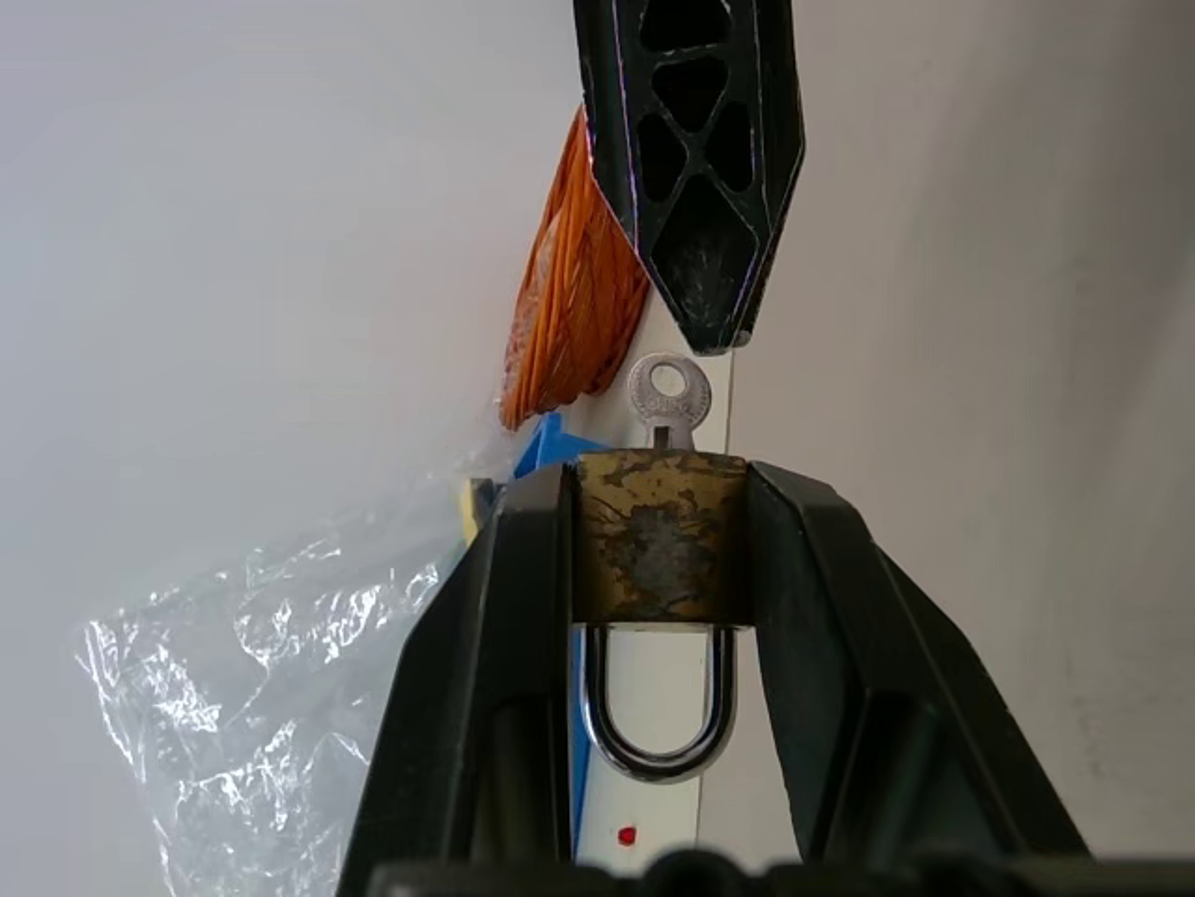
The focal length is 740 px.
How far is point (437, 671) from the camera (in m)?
0.063
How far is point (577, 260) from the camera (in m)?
0.467
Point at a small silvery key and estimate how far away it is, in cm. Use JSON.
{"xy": [665, 398], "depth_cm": 10.2}
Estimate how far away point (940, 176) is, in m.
0.205
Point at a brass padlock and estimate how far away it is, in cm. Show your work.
Pixel: (658, 541)
Edges: (659, 622), (663, 450)
Apparent span = sqrt((663 - 659)**2 + (622 - 450)**2) = 172 px
Actual span ~ 2.2 cm
Distance = focal length * actual span / apparent span = 740 * 2.2 / 172 = 9.5 cm
